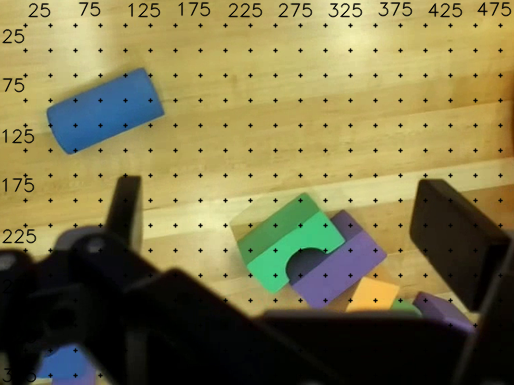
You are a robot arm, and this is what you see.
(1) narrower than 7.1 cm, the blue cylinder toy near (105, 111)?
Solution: Yes.
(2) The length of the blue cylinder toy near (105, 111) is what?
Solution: It comes to about 7.8 cm.
